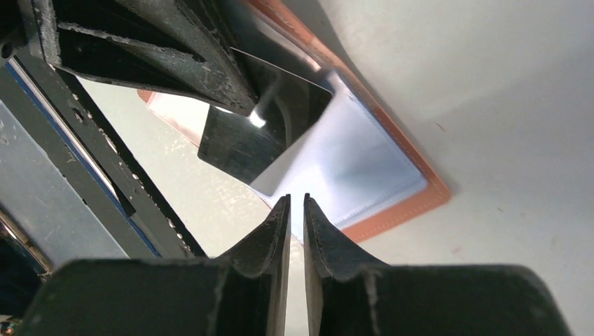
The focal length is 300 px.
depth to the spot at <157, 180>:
257 mm
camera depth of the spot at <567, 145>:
117 mm
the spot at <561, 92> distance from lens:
110 mm
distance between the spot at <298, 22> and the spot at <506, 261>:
156 mm
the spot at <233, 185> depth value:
217 mm
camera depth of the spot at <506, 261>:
150 mm
